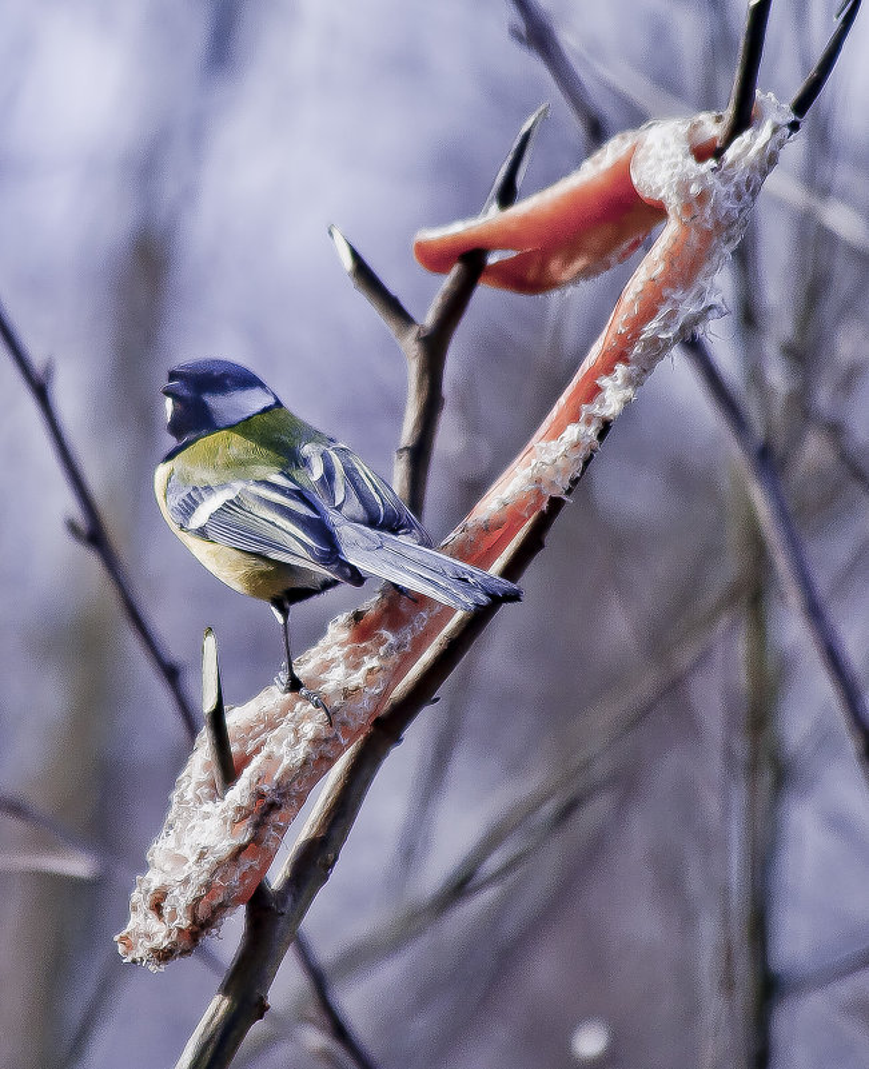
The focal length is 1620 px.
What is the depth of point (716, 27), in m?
0.693
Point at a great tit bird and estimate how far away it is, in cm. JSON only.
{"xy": [290, 505], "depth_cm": 51.1}
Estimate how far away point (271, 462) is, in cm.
54.3
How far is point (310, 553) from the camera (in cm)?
48.3
